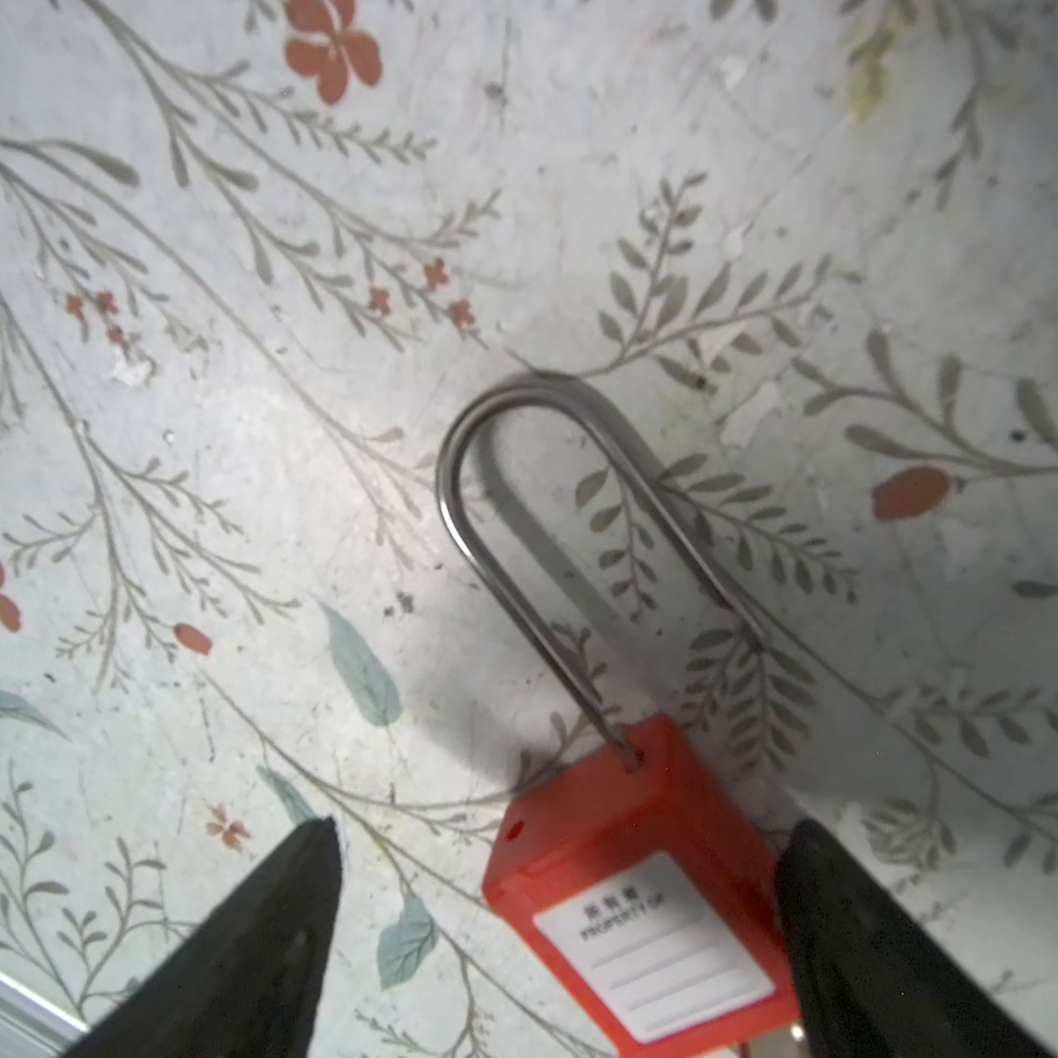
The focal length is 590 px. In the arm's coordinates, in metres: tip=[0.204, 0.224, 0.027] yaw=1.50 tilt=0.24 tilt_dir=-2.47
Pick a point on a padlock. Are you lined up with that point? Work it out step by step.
Padlock: pixel (629, 868)
Where the gripper would land: (555, 855)
Error right in the image ≈ 0.012 m
Error up in the image ≈ 0.002 m
Image right, in the arm's axes = (cos(yaw), sin(yaw)) = (cos(1.50), sin(1.50)) = (0.071, 0.997)
Image up, in the arm's axes = (-sin(yaw), cos(yaw)) = (-0.997, 0.071)
Move = error right × image right + error up × image up = 0.012 × (0.071, 0.997) + 0.002 × (-0.997, 0.071) = (-0.001, 0.012) m
New position = tip + move = (0.204, 0.224) + (-0.001, 0.012) = (0.203, 0.236) m
Distance to move = √((-0.001)² + 0.012²) = 0.012 m
Lined up (within 0.02 m)? 0.012 < 0.02, so yes
